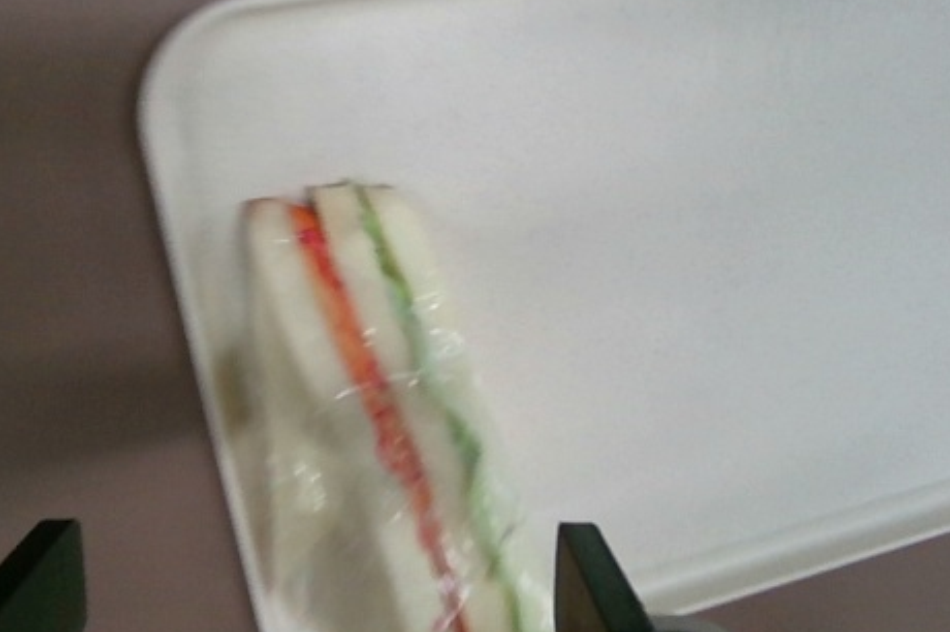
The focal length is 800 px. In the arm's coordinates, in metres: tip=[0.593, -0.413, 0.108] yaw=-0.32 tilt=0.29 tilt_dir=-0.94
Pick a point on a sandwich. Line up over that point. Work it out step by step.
Sandwich: at (391, 471)
Going straight down, the gripper lands at: (275, 353)
Gap right in the image ≈ 0.023 m
Gap up in the image ≈ -0.012 m
Image right, in the arm's axes = (cos(yaw), sin(yaw)) = (cos(-0.32), sin(-0.32)) = (0.949, -0.315)
Image up, in the arm's axes = (-sin(yaw), cos(yaw)) = (0.315, 0.949)
Move = gap right × image right + gap up × image up = 0.023 × (0.949, -0.315) + (-0.012) × (0.315, 0.949) = (0.018, -0.019) m
Goal = tip + move = (0.593, -0.413) + (0.018, -0.019) = (0.611, -0.432) m
Distance to move = √(0.018² + (-0.019)²) = 0.026 m
Lined up before moving (within 0.02 m)? 0.026 ≥ 0.02, so no
